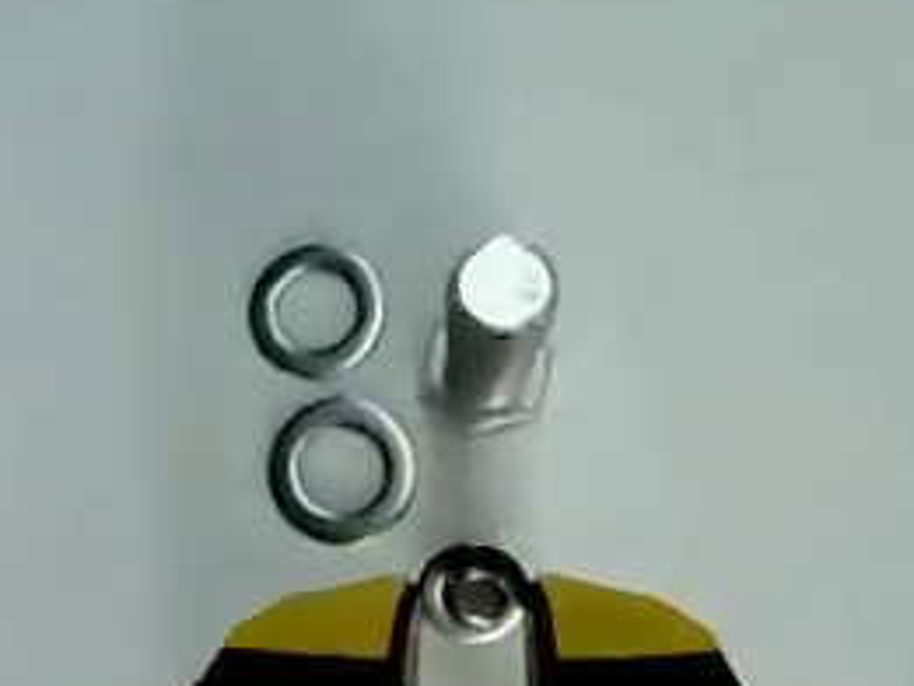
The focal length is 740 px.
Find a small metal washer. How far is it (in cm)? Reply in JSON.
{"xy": [358, 414], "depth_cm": 17.8}
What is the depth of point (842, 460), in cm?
17.1
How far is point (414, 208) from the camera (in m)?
0.200
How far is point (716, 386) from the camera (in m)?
0.180
